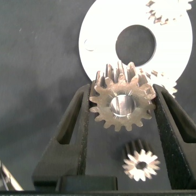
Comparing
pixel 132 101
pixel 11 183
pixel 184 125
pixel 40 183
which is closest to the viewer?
pixel 40 183

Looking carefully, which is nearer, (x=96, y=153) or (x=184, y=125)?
(x=184, y=125)

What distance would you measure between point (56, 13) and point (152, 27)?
0.376ft

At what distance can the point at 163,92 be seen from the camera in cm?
10.6

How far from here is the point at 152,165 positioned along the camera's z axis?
0.240m

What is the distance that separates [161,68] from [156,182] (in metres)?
0.186

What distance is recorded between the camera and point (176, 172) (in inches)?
2.98

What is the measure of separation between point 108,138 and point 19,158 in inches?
5.57

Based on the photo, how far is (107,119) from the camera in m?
0.113

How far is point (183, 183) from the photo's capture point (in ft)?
0.223

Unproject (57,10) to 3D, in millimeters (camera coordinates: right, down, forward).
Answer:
(-47, -103, 209)

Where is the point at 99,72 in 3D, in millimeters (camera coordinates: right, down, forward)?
(1, -16, 110)

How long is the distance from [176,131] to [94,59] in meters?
0.160

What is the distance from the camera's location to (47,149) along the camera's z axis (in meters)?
0.074

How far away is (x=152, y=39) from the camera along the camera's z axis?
8.49 inches

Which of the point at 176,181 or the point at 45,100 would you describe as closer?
the point at 176,181

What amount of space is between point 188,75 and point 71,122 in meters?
0.196

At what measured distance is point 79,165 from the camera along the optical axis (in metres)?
0.069

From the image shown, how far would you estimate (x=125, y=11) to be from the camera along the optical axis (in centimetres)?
20.1

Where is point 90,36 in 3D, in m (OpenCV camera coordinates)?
(-0.009, -0.073, 0.212)

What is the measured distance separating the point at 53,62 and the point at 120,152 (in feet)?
0.537

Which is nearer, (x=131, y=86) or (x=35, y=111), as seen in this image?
(x=131, y=86)

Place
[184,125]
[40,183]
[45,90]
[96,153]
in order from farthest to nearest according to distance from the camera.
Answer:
[96,153], [45,90], [184,125], [40,183]
